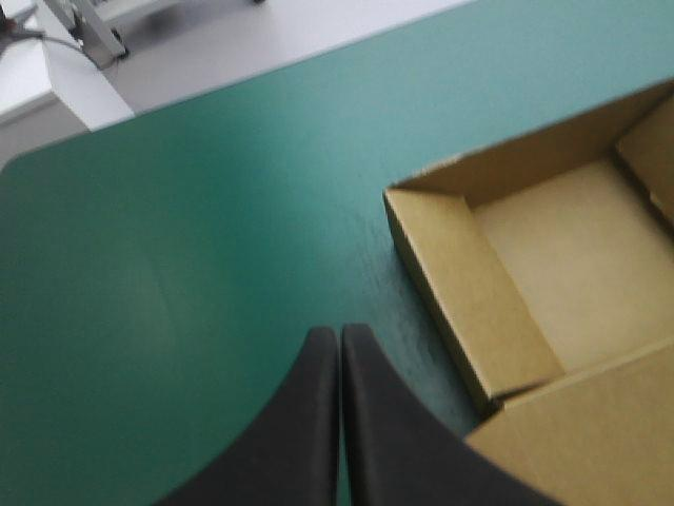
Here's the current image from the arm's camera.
Operator: Please report the distance between the lens and the surface at (x=39, y=230).
A. 60.4 centimetres
B. 197.6 centimetres
C. 109.2 centimetres
D. 33.4 centimetres
Robot: A.
Operator: depth from camera for the surface at (x=336, y=438)
A. 9.5 centimetres
B. 18.7 centimetres
Robot: A.
Operator: Tell me the distance from the camera to the surface at (x=430, y=177).
A. 20.6 centimetres
B. 42.9 centimetres
Robot: B.
Operator: Okay, how far behind the surface at (x=625, y=349) does the surface at (x=523, y=206) sit?
A. 13.2 centimetres
B. 7.3 centimetres
Robot: B.
Operator: how far between the surface at (x=336, y=438) and the surface at (x=523, y=206)
A. 73.8 centimetres
B. 45.6 centimetres
Robot: B.
Operator: Find the distance between the surface at (x=133, y=407) and the camera.
A. 69.7 centimetres
B. 48.8 centimetres
Robot: B.
Operator: Is the surface at (x=157, y=483) less than 29 centimetres out from the lens?
A. No
B. Yes
Robot: A.
